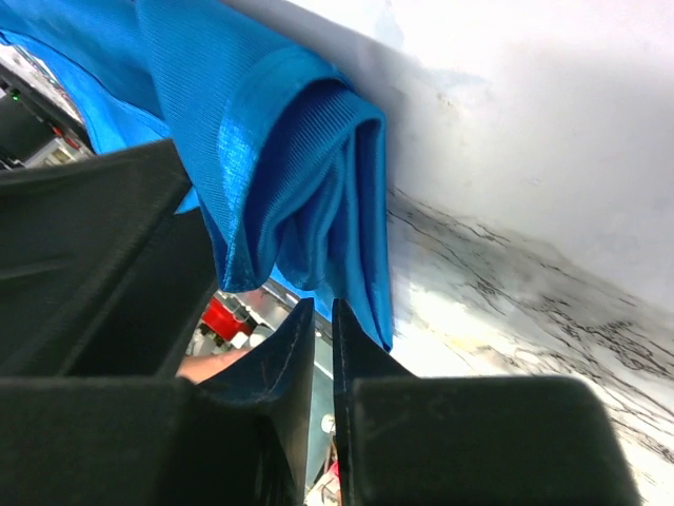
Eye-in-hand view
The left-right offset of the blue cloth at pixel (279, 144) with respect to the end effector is 0.5 cm to the left.
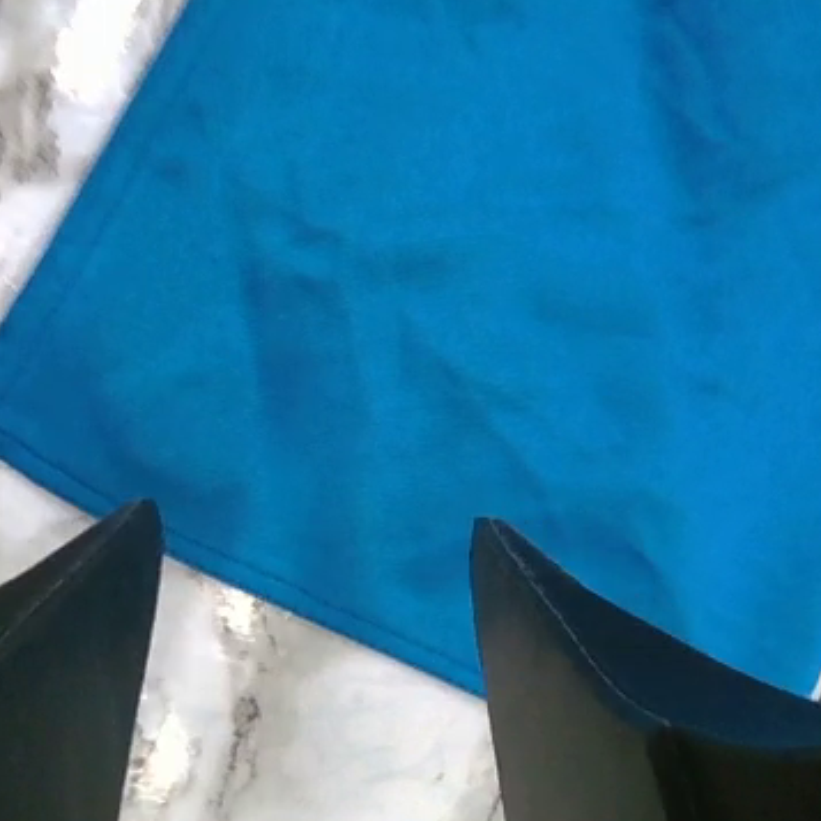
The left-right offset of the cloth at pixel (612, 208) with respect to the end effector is 7.4 cm to the right.
